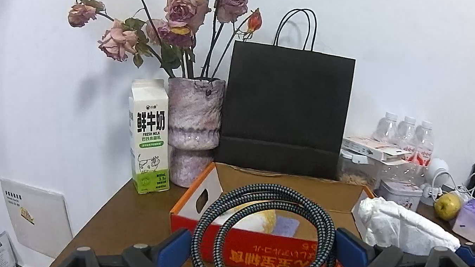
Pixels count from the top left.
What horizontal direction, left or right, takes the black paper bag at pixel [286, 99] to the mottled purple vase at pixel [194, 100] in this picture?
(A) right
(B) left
B
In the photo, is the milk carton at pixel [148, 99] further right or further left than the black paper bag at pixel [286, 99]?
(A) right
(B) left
B
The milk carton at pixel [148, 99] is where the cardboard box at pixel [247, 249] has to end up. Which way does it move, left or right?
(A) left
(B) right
A
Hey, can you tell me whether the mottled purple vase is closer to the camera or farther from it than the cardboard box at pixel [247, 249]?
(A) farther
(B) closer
A
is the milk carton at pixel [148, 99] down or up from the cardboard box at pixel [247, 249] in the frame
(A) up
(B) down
A
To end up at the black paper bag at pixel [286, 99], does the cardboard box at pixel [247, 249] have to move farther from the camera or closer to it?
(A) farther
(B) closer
A
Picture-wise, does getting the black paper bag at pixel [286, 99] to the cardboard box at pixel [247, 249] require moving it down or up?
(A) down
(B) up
A
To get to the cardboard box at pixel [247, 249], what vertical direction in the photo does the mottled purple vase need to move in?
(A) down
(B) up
A
